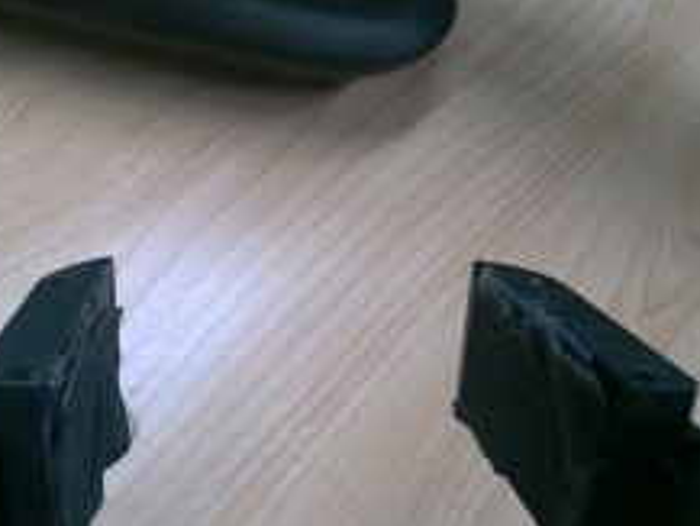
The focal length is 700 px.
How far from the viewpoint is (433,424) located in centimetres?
19.5

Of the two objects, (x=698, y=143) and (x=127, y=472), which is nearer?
(x=127, y=472)

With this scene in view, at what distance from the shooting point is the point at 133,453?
15.8 cm

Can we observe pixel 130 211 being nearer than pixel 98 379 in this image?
No

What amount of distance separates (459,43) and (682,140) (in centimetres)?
10.1

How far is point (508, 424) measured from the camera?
9.6cm

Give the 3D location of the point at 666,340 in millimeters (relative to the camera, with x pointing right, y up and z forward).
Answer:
(101, -26, 249)

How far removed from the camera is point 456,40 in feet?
0.97

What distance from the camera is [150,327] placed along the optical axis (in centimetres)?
17.6

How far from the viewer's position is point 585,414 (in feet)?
0.26

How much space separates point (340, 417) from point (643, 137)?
0.634 ft

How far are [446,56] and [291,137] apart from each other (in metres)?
0.09

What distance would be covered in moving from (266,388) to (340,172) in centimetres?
8.3

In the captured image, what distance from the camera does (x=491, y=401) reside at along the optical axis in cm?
10.0

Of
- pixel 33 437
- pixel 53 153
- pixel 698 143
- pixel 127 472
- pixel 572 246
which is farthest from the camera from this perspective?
pixel 698 143

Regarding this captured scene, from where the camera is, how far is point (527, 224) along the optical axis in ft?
0.83

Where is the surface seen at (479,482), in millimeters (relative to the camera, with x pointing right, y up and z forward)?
(33, -59, 192)

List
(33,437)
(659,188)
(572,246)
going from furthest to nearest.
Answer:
(659,188) > (572,246) > (33,437)

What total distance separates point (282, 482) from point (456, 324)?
0.251ft

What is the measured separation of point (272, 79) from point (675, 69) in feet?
0.66

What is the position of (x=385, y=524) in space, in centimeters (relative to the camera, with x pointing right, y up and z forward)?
(0.8, -6.5, 17.4)

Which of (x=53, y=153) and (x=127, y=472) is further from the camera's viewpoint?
(x=53, y=153)

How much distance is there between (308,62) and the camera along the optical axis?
22.7cm
